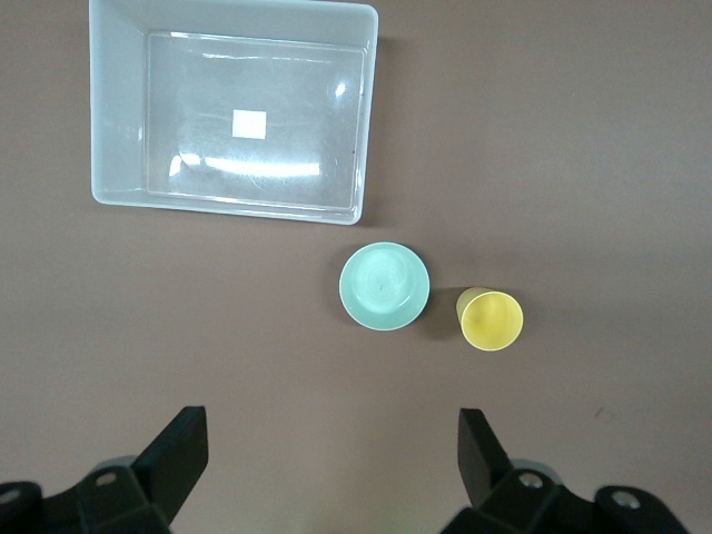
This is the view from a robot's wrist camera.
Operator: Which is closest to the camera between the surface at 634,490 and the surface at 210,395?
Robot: the surface at 634,490
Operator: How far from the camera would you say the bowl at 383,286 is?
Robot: 24.2 in
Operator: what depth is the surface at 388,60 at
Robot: 22.3 in
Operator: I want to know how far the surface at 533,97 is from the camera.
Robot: 22.5 in
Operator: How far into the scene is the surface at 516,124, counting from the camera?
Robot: 22.7 in
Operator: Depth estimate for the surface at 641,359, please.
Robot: 24.7 in
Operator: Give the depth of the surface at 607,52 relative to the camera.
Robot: 22.1 in
